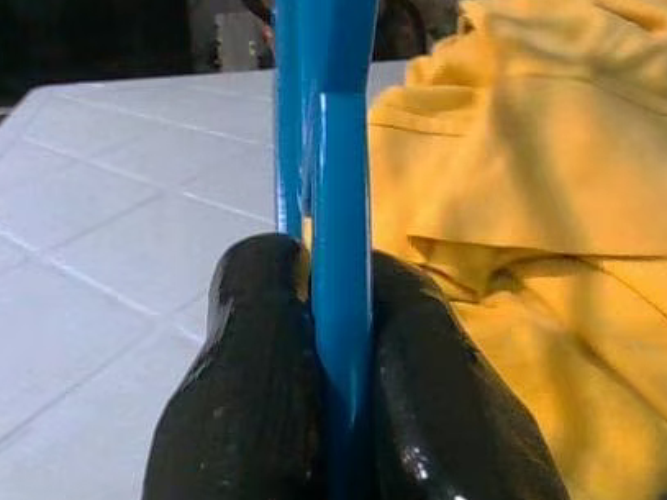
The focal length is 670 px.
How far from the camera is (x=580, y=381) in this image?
0.211m

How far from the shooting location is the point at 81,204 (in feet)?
1.373

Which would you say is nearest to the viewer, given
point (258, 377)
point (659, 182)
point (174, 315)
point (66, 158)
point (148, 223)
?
point (258, 377)

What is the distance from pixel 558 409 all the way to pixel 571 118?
0.115 m

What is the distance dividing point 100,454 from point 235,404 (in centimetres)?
18.2

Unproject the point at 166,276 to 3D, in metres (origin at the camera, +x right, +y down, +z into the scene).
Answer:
(-0.084, 0.013, 0.331)

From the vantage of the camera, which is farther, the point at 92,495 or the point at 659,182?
the point at 659,182

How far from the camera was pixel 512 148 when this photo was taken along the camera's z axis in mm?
261

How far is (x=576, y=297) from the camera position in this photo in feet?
0.767

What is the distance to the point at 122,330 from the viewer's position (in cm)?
28.7

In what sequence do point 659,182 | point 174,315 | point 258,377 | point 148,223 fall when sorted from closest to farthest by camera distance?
point 258,377 < point 659,182 < point 174,315 < point 148,223

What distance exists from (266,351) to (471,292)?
20.3 cm

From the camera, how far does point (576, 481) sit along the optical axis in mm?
188

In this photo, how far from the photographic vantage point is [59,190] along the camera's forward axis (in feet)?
1.446

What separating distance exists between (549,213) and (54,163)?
1.257 ft

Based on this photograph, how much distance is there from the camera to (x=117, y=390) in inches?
9.84

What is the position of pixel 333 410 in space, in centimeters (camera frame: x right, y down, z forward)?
(0.0, 1.6, 6.8)

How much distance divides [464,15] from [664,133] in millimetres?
117

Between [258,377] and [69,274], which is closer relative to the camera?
[258,377]

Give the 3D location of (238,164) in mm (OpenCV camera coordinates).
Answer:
(-70, -63, 487)

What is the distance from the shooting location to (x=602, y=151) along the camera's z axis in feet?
0.831

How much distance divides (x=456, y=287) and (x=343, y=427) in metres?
0.198
